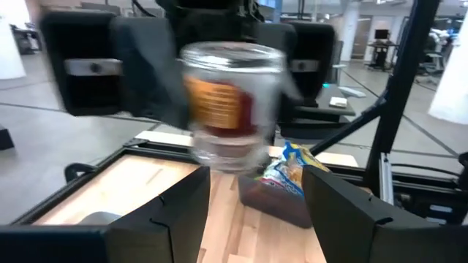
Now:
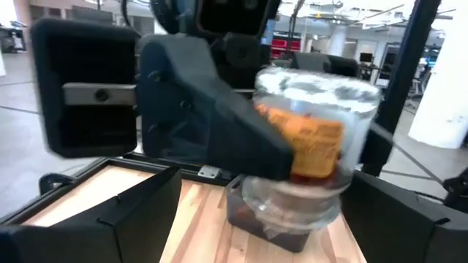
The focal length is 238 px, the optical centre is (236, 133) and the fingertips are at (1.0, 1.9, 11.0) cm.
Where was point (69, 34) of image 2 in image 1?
[66, 22]
